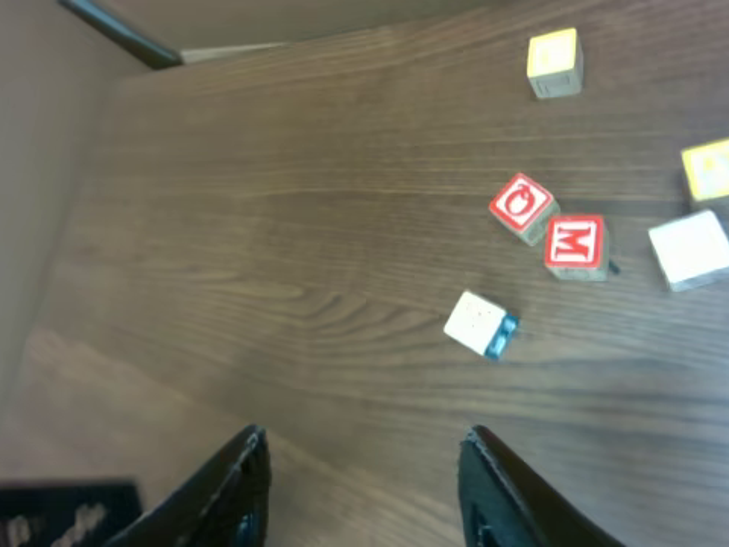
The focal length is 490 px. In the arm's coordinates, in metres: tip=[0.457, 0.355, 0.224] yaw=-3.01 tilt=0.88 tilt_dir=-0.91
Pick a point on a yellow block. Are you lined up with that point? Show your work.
Yellow block: pixel (722, 166)
Where the gripper would land, going straight down: (572, 435)
Gap right in the image ~ 0.092 m
Gap up in the image ~ 0.134 m
Image right, in the arm's axes = (cos(yaw), sin(yaw)) = (cos(-3.01), sin(-3.01)) = (-0.991, -0.131)
Image up, in the arm's axes = (-sin(yaw), cos(yaw)) = (0.131, -0.991)
Move = gap right * image right + gap up * image up = 0.092 * (-0.991, -0.131) + 0.134 * (0.131, -0.991) = (-0.074, -0.145) m
Goal = tip + move = (0.457, 0.355) + (-0.074, -0.145) = (0.383, 0.210) m
Length of the move = sqrt((-0.074)**2 + (-0.145)**2) = 0.163 m
Lined up (within 0.02 m)? 0.163 >= 0.02, so no
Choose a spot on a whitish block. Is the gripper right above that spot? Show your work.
Whitish block: pixel (691, 245)
Where the gripper would land, going straight down: (572, 435)
Gap right in the image ~ 0.073 m
Gap up in the image ~ 0.094 m
Image right, in the arm's axes = (cos(yaw), sin(yaw)) = (cos(-3.01), sin(-3.01)) = (-0.991, -0.131)
Image up, in the arm's axes = (-sin(yaw), cos(yaw)) = (0.131, -0.991)
Move = gap right * image right + gap up * image up = 0.073 * (-0.991, -0.131) + 0.094 * (0.131, -0.991) = (-0.060, -0.103) m
Goal = tip + move = (0.457, 0.355) + (-0.060, -0.103) = (0.397, 0.252) m
Length of the move = sqrt((-0.060)**2 + (-0.103)**2) = 0.119 m
Lined up (within 0.02 m)? 0.119 >= 0.02, so no
